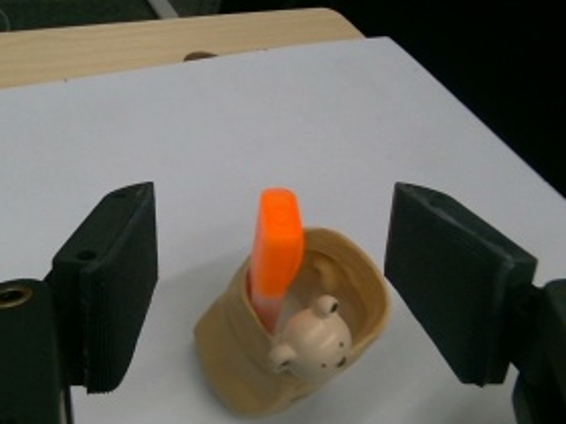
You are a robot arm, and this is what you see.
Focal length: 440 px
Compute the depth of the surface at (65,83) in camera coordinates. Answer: 334 millimeters
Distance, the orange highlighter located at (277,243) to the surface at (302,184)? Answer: 204 millimeters
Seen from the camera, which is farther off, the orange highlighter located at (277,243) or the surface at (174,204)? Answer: The surface at (174,204)
